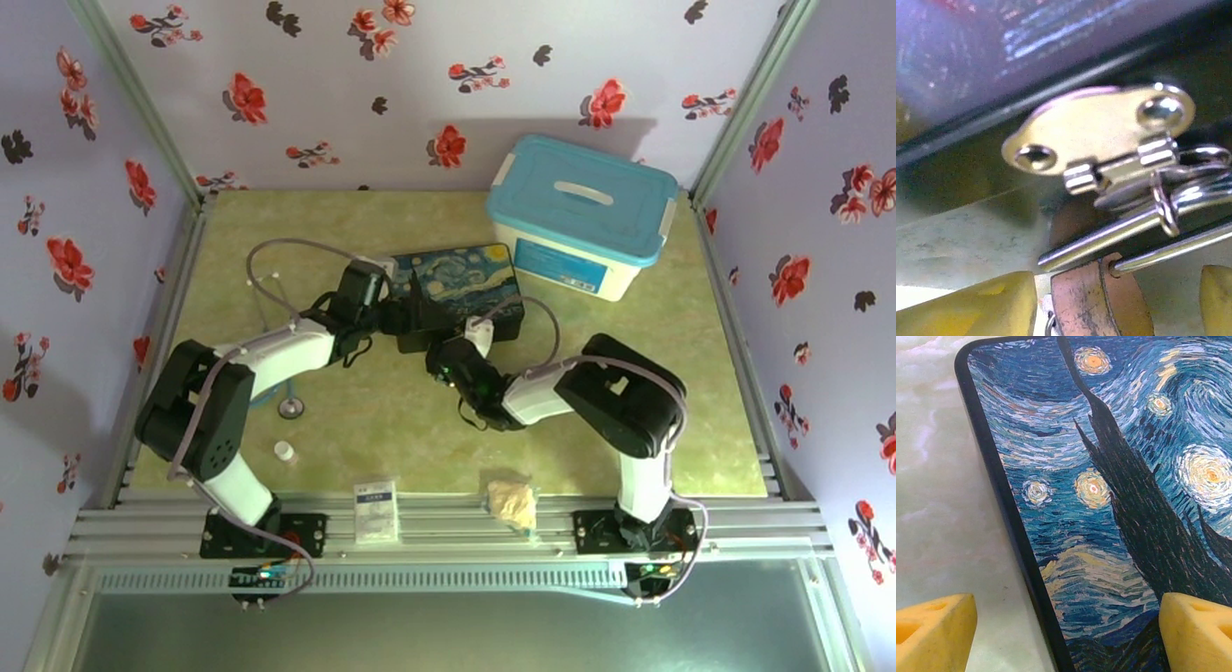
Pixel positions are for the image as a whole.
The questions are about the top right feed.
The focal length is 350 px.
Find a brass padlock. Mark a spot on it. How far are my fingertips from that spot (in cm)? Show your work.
Where the fingertips would meet: pixel (1117, 286), depth ≈ 9.3 cm
Brass padlock: pixel (1102, 315), depth ≈ 8.7 cm
Ahead = object depth - fingertip depth = 8.7 - 9.3 = -0.6 cm
Right of the fingertips ≈ -0.4 cm
Down from the fingertips ≈ 0.5 cm
Distance = √(ahead² + right² + down²) = √((-0.6)² + (-0.4)² + 0.5²) = 0.9 cm
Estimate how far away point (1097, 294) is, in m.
0.090
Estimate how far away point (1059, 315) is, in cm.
9.4
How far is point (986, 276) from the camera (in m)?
0.115
